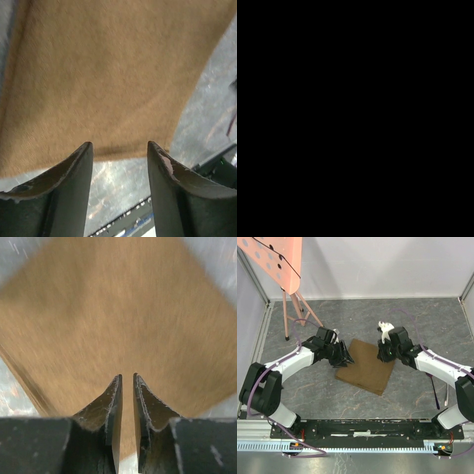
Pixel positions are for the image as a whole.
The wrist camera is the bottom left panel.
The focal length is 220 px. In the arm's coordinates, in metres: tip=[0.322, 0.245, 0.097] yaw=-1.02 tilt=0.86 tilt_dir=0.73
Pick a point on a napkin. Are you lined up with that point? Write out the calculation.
Napkin: at (119, 324)
Where the gripper would land if lowered straight down: (144, 367)
Error right in the image ≈ -0.027 m
Error up in the image ≈ 0.046 m
Image right, in the arm's axes = (cos(yaw), sin(yaw)) = (cos(-1.02), sin(-1.02)) = (0.523, -0.852)
Image up, in the arm's axes = (-sin(yaw), cos(yaw)) = (0.852, 0.523)
Move = error right × image right + error up × image up = -0.027 × (0.523, -0.852) + 0.046 × (0.852, 0.523) = (0.025, 0.047) m
Target = tip + move = (0.322, 0.245) + (0.025, 0.047) = (0.347, 0.292) m
Length of the move = √(0.025² + 0.047²) = 0.053 m
Lined up (within 0.02 m)? 0.053 ≥ 0.02, so no
